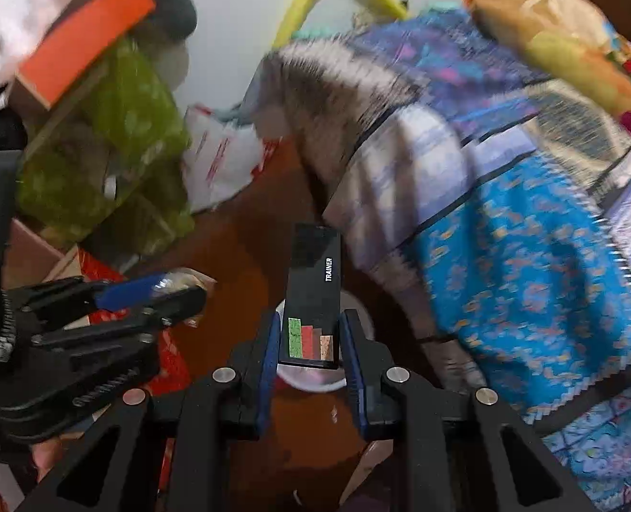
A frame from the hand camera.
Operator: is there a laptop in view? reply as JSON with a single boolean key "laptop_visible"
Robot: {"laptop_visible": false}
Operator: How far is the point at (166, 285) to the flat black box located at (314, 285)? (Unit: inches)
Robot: 5 inches
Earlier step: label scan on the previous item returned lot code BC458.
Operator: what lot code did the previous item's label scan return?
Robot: Lot code BC458
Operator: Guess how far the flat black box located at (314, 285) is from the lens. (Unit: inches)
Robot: 5 inches
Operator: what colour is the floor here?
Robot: The floor is reddish brown.
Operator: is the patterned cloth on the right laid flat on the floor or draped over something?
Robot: It's draped over something, hanging down toward the floor.
